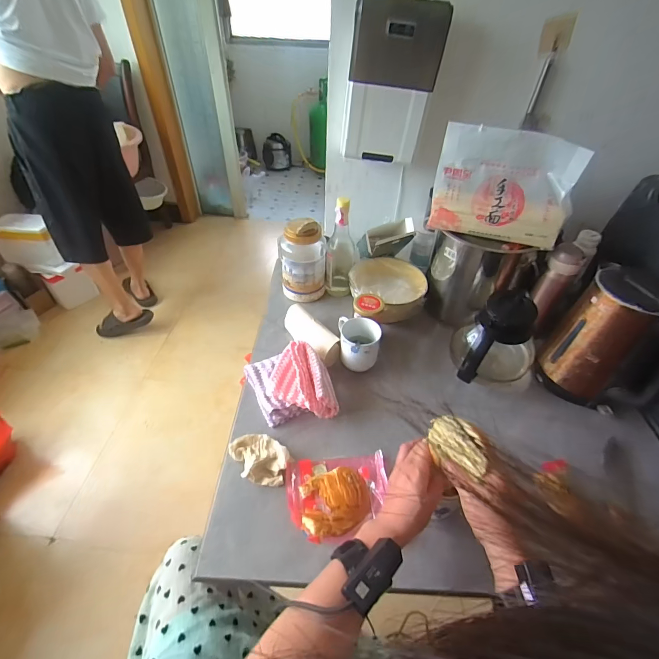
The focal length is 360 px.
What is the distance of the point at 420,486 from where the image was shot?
0.46m

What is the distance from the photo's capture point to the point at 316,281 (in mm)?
858

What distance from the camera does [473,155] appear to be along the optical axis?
0.63 meters

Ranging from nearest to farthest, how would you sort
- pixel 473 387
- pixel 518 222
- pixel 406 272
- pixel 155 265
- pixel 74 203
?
pixel 518 222 < pixel 473 387 < pixel 406 272 < pixel 74 203 < pixel 155 265

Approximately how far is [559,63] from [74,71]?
1.32 m

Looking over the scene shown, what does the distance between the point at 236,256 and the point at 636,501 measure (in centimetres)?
187.8

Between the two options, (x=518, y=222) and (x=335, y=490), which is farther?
(x=518, y=222)

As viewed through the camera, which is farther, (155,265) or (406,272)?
(155,265)

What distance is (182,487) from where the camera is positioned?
1032 mm

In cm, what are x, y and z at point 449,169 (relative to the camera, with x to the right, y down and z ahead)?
(22.0, -29.2, 65.5)

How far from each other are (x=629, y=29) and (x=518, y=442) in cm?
97.4

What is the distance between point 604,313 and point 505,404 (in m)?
0.24

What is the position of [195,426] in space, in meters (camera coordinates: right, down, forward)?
(-0.478, 0.346, 1.278)

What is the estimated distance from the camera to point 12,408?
4.609 ft

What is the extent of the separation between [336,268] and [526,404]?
1.651ft

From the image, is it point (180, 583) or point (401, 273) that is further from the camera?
point (401, 273)

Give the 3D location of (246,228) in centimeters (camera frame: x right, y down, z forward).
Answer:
(-50.2, -61.8, 218.5)

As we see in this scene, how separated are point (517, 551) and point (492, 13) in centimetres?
100.7

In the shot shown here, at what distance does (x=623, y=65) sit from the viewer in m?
0.85

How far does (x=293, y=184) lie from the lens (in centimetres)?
261.3

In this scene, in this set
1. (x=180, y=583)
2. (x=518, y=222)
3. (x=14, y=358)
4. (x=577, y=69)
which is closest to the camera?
(x=180, y=583)

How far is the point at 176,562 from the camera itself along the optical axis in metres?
0.57

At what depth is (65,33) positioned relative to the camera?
1.05m
